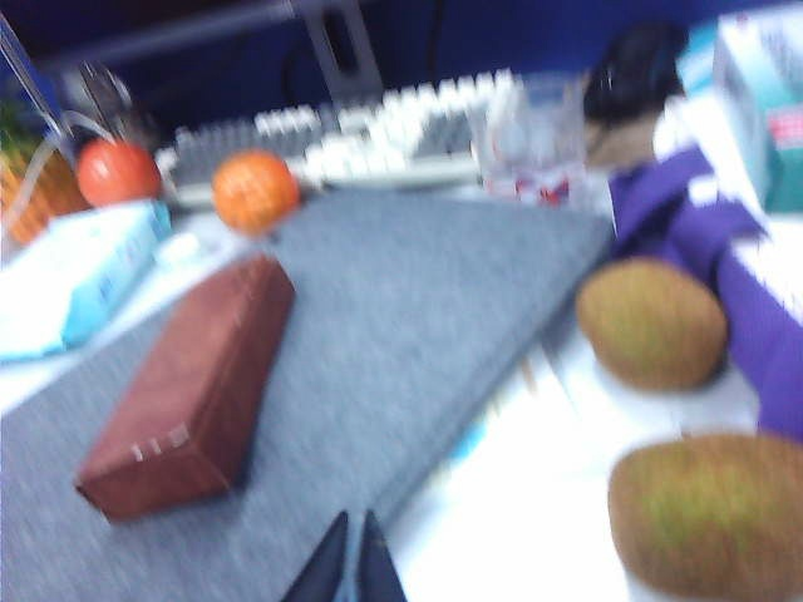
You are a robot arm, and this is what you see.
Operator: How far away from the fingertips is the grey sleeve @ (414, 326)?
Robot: Around 8.3 inches, I'd say.
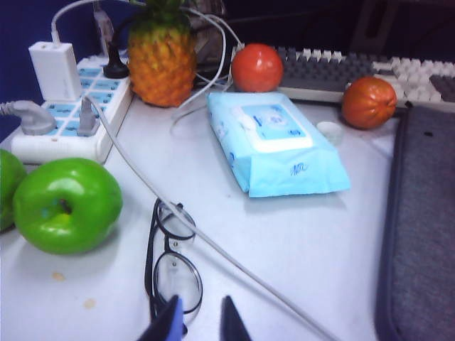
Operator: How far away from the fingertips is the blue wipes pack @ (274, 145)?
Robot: Around 11.3 inches, I'd say.
